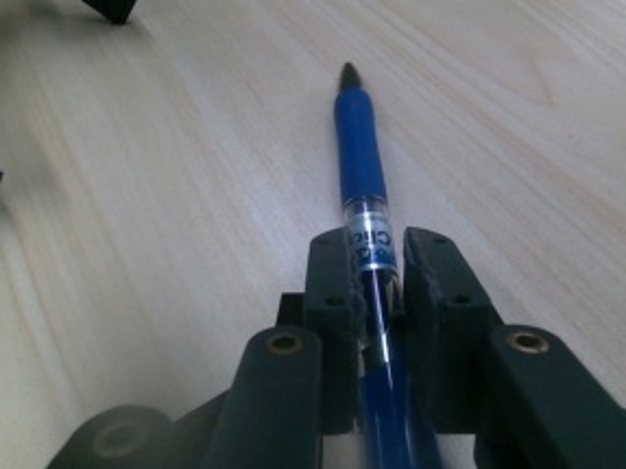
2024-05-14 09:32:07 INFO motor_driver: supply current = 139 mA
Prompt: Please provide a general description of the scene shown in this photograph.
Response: A blue pen with a dark tip lies on a pale surface with a wood-grain pattern. The two dark jaws of a gripper are positioned on either side of the pen in the lower part of the view. Small portions of dark objects are also visible at the left and upper-left edges.

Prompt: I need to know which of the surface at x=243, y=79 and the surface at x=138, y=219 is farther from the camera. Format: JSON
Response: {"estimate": "surface at x=243, y=79"}

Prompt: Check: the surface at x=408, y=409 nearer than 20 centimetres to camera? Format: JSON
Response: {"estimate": true}

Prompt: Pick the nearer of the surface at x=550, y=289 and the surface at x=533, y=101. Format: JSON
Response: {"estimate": "surface at x=550, y=289"}

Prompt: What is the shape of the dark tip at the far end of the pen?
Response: Tapered, roughly conical

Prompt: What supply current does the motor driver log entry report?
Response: The reported supply current is 139 mA.

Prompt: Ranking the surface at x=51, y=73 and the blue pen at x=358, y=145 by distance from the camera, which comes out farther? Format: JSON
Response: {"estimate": "surface at x=51, y=73"}

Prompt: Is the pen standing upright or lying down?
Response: The pen is lying down.

